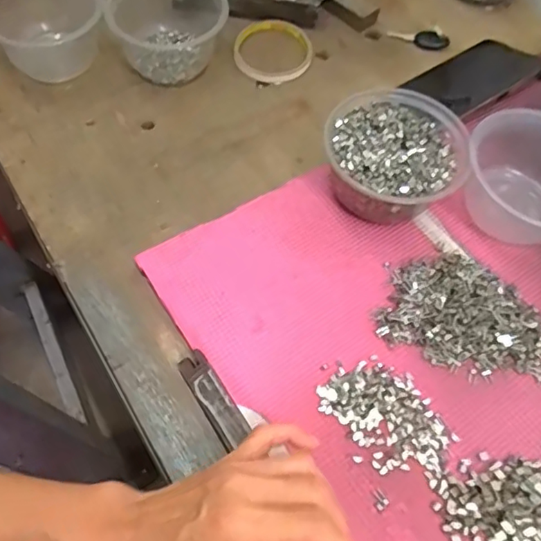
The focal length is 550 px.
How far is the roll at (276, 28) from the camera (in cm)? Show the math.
Opposite edges: (233, 52), (313, 52)
Physical size ≈ 8.5 cm
Size in the image = 313 − 233 = 80 px
Depth = focal length × physical size / size in the image = 550 × 8.5 / 80 = 58.4 cm
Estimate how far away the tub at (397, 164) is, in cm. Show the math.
Opposite edges: (326, 156), (469, 156)
Physical size ≈ 12.2 cm
Size in the image = 469 − 326 = 143 px
Depth = focal length × physical size / size in the image = 550 × 12.2 / 143 = 46.9 cm
